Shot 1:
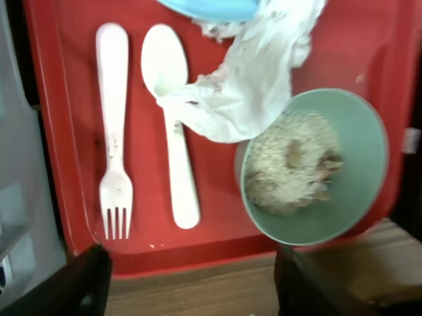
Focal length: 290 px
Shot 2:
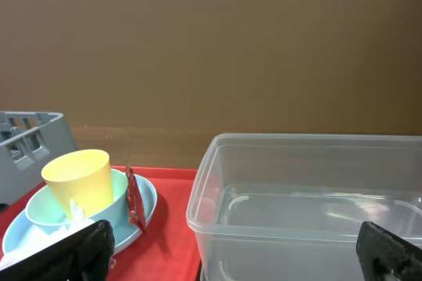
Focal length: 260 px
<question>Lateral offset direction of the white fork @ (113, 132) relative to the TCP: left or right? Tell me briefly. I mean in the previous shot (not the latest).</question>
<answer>Hmm, left.</answer>
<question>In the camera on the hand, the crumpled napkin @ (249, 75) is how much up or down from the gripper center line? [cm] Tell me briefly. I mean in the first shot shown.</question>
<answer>Should be 4.2 cm up.</answer>
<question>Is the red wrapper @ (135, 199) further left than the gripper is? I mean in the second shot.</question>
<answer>yes</answer>
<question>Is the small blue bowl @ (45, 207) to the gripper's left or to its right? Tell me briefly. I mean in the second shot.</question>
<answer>From what I can see, left.</answer>
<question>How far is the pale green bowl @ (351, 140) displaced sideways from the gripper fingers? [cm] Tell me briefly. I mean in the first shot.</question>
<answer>I'd say 13.0 cm to the right.</answer>
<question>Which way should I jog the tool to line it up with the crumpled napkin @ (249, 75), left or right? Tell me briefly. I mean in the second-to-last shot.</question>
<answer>The answer is right.</answer>
